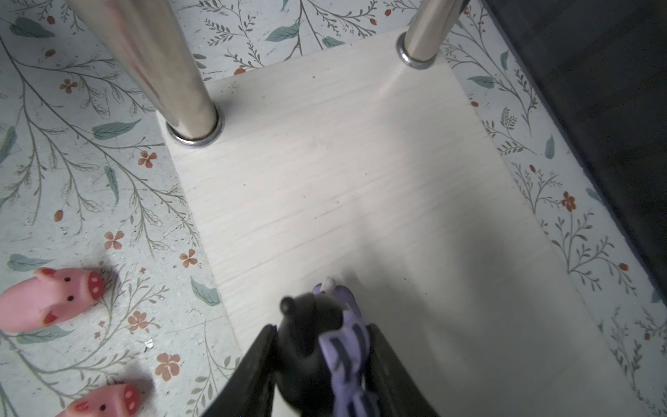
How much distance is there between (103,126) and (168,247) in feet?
0.358

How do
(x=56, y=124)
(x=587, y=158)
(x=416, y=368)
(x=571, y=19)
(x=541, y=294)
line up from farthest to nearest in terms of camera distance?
(x=587, y=158) > (x=571, y=19) > (x=56, y=124) > (x=541, y=294) > (x=416, y=368)

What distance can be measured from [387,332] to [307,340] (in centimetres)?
7.1

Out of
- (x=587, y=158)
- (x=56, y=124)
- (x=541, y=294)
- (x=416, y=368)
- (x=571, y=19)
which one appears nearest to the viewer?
(x=416, y=368)

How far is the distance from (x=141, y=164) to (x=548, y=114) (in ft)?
1.364

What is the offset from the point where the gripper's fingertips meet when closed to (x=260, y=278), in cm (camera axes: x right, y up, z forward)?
(-3.1, 1.4, 2.9)

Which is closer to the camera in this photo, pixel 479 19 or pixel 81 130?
pixel 81 130

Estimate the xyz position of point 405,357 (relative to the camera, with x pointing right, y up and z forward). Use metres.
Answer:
(0.045, -0.077, 0.125)

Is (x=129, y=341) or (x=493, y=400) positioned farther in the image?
(x=129, y=341)

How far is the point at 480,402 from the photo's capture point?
0.415 ft

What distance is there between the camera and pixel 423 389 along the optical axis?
0.405 feet

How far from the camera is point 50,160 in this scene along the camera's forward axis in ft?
0.583

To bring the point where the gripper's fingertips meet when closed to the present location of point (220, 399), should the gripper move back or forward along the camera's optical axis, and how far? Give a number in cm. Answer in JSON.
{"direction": "back", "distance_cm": 3.4}

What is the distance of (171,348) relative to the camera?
0.165 m

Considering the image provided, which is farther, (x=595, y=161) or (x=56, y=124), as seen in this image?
(x=595, y=161)

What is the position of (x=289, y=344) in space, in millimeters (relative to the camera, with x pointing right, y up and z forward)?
(-10, -43, 75)

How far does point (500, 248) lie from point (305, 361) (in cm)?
14.2

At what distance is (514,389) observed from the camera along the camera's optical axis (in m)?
0.131

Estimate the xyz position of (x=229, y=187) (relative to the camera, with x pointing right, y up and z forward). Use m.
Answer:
(-0.051, 0.008, 0.130)

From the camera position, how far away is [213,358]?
16.7cm

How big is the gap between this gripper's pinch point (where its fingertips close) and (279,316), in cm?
3.3

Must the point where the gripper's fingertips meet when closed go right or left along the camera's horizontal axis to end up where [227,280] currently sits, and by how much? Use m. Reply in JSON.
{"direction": "left", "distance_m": 0.047}

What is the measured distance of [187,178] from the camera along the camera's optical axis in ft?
0.419

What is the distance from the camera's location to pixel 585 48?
25.6cm

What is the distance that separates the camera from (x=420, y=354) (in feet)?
0.416

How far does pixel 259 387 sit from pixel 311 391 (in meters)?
0.015

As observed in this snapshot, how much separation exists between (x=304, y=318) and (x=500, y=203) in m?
0.151
